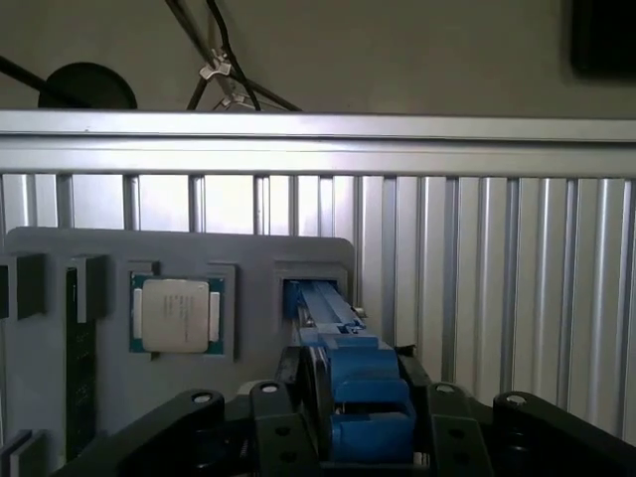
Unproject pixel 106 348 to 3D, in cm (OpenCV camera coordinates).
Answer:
(-12.5, 6.2, 23.2)

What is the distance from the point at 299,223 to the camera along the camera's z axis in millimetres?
246

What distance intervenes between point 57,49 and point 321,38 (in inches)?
27.83

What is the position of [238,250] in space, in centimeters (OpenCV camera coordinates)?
(-4.8, 0.4, 23.6)

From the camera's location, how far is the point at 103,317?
0.231 meters

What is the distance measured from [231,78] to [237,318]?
757mm

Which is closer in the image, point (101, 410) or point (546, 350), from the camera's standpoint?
point (101, 410)

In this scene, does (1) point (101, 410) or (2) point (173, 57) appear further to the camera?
(2) point (173, 57)

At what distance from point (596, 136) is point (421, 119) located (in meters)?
0.121

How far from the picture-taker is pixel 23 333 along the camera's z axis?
0.761ft

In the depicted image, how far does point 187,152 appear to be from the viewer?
0.783 ft

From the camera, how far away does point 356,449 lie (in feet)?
0.322

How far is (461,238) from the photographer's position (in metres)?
0.256

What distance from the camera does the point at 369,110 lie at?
3.535ft

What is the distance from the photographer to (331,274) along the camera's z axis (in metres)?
0.228

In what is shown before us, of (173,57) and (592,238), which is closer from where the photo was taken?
(592,238)

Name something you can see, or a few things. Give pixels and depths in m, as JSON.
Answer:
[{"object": "blue bracket", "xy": [353, 384], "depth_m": 0.108}]

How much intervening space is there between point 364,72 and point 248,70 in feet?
1.026
